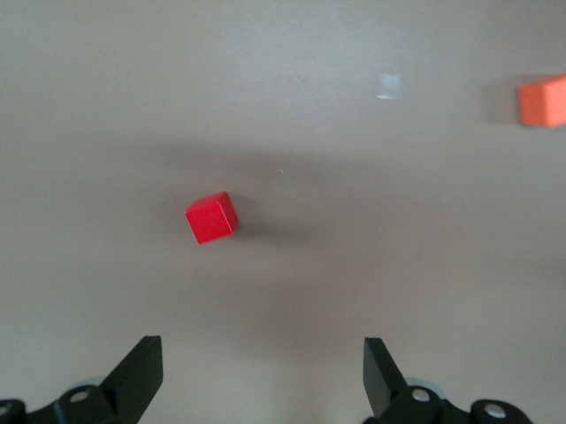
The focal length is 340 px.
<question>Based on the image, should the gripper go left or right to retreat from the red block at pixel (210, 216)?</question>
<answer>right</answer>
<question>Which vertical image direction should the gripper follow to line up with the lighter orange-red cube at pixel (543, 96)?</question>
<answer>up</answer>
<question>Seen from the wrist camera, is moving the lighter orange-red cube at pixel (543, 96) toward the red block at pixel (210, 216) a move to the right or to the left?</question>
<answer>left</answer>
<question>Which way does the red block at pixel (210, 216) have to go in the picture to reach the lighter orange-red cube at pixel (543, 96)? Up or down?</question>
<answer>up</answer>
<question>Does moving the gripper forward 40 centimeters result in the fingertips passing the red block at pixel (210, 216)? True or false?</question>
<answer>True.</answer>
